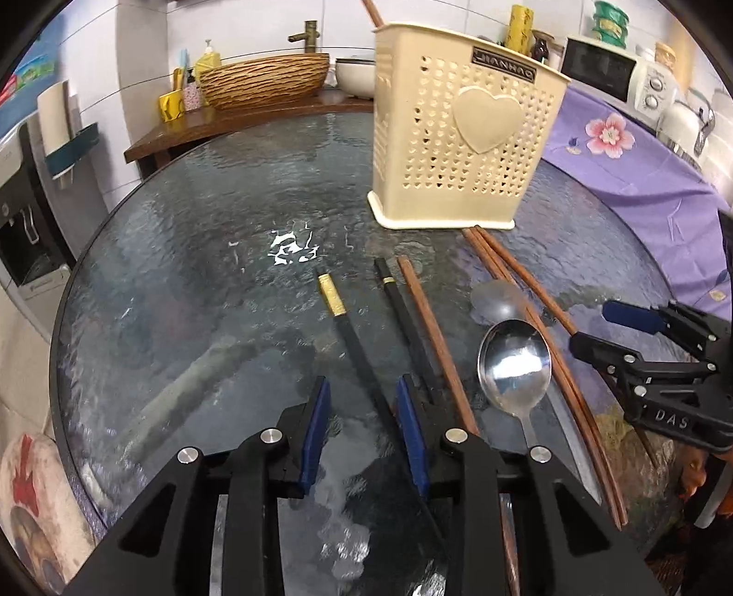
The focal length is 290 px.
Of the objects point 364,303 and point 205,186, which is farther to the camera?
point 205,186

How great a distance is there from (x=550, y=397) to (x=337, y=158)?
0.334 meters

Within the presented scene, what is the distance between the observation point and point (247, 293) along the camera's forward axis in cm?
17.1

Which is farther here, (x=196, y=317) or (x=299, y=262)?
(x=299, y=262)

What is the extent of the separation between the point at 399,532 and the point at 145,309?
0.671 ft

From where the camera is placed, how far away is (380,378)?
5.44 inches

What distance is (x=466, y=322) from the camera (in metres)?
0.165

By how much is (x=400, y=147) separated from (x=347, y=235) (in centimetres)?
7.9

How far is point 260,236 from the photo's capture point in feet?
0.687

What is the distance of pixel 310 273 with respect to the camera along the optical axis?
0.185 metres

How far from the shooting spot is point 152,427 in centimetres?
10.6

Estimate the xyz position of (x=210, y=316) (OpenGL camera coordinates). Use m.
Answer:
(-0.097, -0.011, -0.156)

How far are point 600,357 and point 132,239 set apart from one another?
1.286ft

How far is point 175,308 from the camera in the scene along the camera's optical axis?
159 millimetres

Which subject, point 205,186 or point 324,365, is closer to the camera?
point 324,365

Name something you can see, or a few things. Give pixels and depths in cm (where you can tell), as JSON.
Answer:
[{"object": "gold band", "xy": [331, 296]}, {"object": "cream perforated utensil holder", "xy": [459, 137], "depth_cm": 16.5}, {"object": "round glass table", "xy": [181, 257]}]

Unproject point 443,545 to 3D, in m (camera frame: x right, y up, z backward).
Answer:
(0.034, -0.106, -0.083)

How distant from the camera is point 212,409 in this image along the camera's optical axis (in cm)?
11.9
